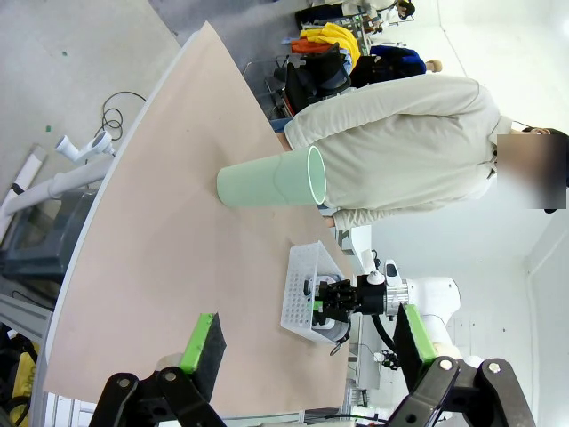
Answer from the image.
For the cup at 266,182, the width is 0.074 m.
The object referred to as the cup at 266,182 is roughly 0.173 m long.
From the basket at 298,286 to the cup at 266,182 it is 0.320 m.
